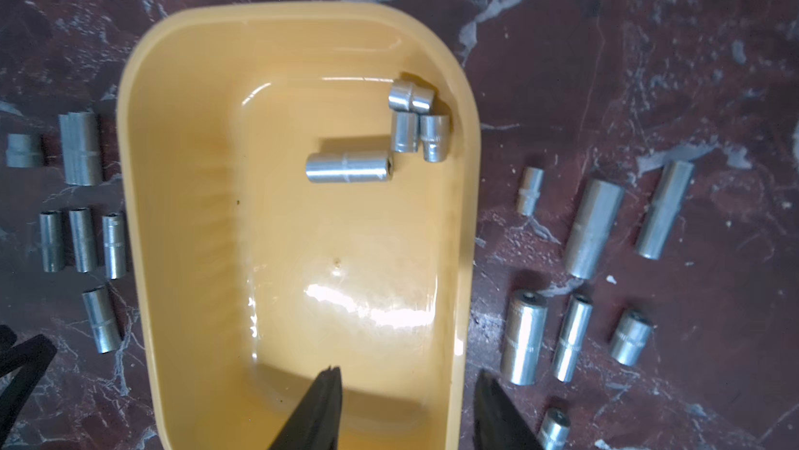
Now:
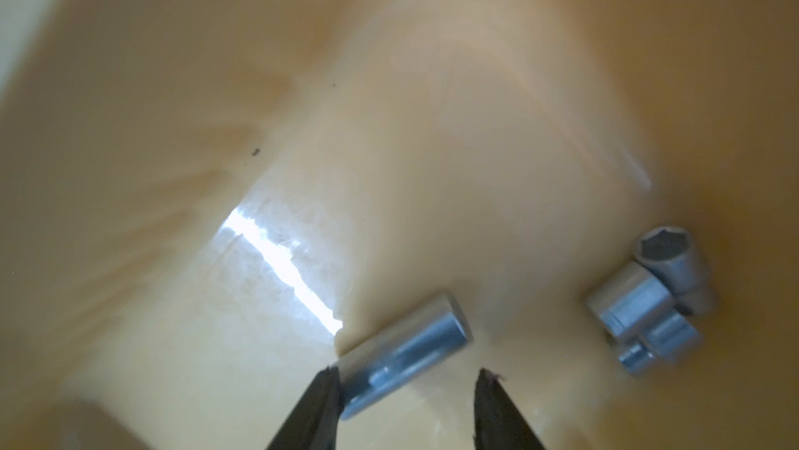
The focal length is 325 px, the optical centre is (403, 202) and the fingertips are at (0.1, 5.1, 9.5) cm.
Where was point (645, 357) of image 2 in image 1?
[437, 148]
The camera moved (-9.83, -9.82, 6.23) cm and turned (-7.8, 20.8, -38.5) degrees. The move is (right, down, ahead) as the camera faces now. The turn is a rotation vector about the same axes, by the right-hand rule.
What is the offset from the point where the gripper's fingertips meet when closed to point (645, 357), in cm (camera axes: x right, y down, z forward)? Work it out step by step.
In image 1: (437, 148)
Lens distortion: small
Without the rotation = (437, 148) rotated by (7.8, -20.8, 38.5) degrees = (368, 99)
Shift in x = 368 - 645 = -277 px
Pixels from centre = 368 - 403 = -35 px
Depth = (focal length * move right - pixels from centre * move ahead) / shift = (325 * (-9.83) - (-35) * 6.23) / (-277) = (-3194.75 - (-218.05)) / (-277) = -2976.7 / (-277) = 10.7 cm
Right of the camera ~ 8.0 cm
Down from the camera ~ 4.8 cm
From the fingertips = (right, down, depth) - fingertips = (8.0, 4.8, 10.7) - (0.1, 5.1, 9.5) = (7.9, -0.3, 1.2) cm
Between the fingers? no
